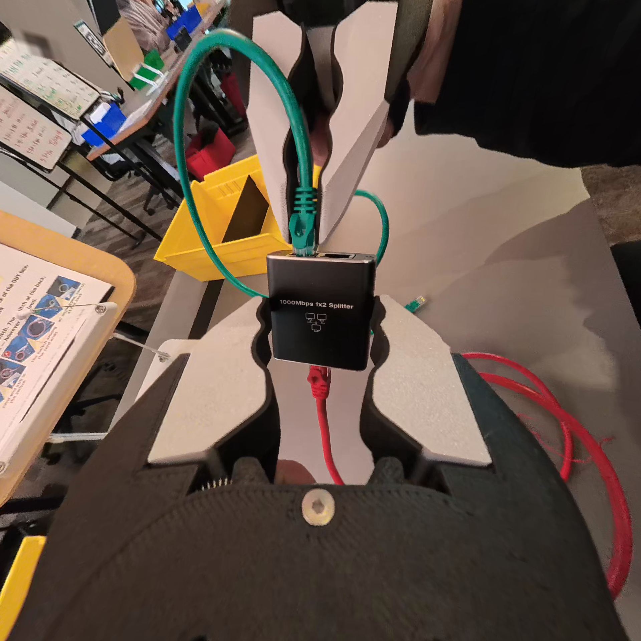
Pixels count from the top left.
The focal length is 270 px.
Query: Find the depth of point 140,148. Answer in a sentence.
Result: The distance from the camera to point 140,148 is 80.5 inches.
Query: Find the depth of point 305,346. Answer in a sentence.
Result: The distance from the camera to point 305,346 is 5.4 inches.
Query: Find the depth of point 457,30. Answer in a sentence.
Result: The distance from the camera to point 457,30 is 6.8 inches.
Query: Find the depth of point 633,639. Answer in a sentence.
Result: The distance from the camera to point 633,639 is 7.0 inches.
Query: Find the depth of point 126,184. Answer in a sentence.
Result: The distance from the camera to point 126,184 is 154.7 inches.
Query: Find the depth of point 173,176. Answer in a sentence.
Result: The distance from the camera to point 173,176 is 96.1 inches.
